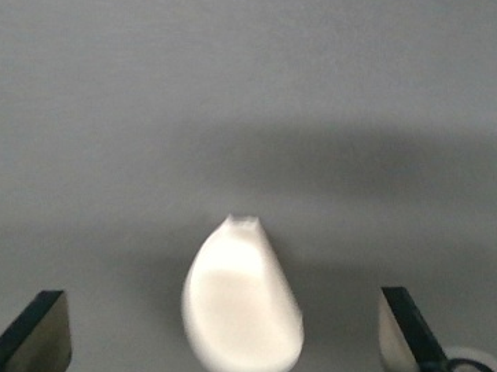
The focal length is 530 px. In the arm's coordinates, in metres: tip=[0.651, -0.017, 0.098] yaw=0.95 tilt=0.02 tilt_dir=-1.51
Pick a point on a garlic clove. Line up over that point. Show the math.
Garlic clove: pixel (242, 306)
Going straight down, the gripper lands at: (239, 244)
Error right in the image: about 0.001 m
Error up in the image: about -0.025 m
Image right, in the arm's axes = (cos(yaw), sin(yaw)) = (cos(0.95), sin(0.95)) = (0.582, 0.813)
Image up, in the arm's axes = (-sin(yaw), cos(yaw)) = (-0.813, 0.582)
Move = error right * image right + error up * image up = 0.001 * (0.582, 0.813) + (-0.025) * (-0.813, 0.582) = (0.021, -0.014) m
New position = tip + move = (0.651, -0.017) + (0.021, -0.014) = (0.672, -0.031) m
Distance to move = sqrt(0.021^2 + (-0.014)^2) = 0.025 m
Already lined up (within 0.02 m)? 0.025 >= 0.02, so no
